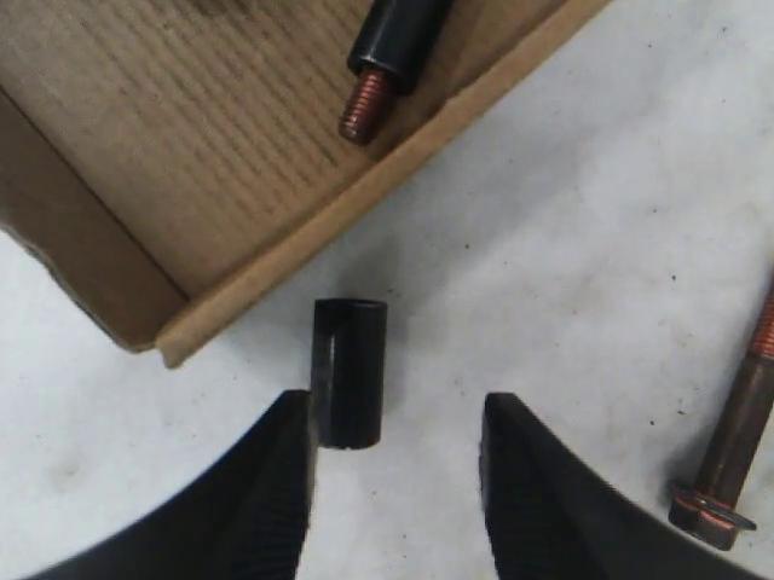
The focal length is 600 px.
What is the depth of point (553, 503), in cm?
7.7
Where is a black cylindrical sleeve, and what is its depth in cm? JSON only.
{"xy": [347, 375], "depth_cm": 14.0}
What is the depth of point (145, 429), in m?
0.152
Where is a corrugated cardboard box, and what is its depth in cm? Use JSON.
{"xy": [183, 146], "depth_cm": 15.2}
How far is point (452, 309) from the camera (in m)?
0.156
